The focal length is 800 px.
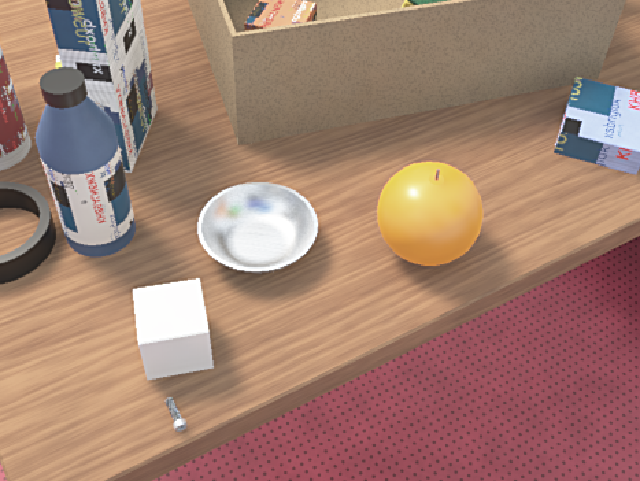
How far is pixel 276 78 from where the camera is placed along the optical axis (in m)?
0.70

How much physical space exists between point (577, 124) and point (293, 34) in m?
0.28

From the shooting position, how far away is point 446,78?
0.76 metres

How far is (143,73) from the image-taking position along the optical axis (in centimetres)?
71.6

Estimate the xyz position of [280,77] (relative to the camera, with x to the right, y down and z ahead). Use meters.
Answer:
(-0.035, -0.143, 0.701)

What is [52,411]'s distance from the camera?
561 mm

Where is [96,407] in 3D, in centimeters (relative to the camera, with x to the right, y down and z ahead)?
(-15.6, 11.7, 56.4)

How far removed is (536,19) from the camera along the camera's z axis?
0.74 m

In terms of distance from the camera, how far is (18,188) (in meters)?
0.67

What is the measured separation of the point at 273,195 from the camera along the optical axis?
0.68 metres

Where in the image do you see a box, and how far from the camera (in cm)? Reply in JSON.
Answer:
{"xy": [606, 125], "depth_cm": 73.7}

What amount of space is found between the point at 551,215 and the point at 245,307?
0.918 ft

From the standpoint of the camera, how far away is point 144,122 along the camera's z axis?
73.8cm

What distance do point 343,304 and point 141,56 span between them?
0.940 feet
